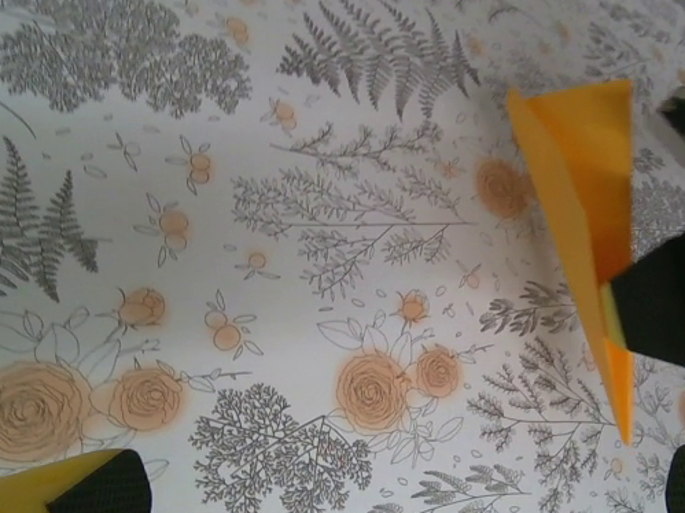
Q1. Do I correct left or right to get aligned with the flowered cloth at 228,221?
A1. Left for the flowered cloth at 228,221.

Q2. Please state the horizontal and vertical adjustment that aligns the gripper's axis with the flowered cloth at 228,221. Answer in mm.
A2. It's 87 mm to the left and 21 mm down.

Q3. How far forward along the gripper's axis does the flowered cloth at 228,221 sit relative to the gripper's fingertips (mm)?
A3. The flowered cloth at 228,221 is 185 mm ahead.

